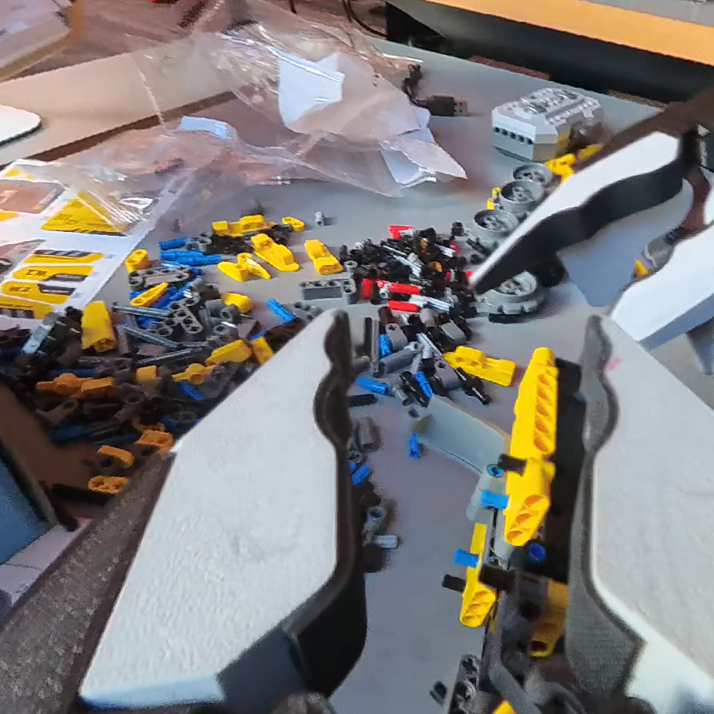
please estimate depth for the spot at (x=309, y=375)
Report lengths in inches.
approx. 4.4 in

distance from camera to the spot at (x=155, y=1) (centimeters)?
approx. 350.5 cm

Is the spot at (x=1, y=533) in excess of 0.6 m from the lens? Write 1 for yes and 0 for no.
0

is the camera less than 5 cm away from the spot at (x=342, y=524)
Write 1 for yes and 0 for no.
0

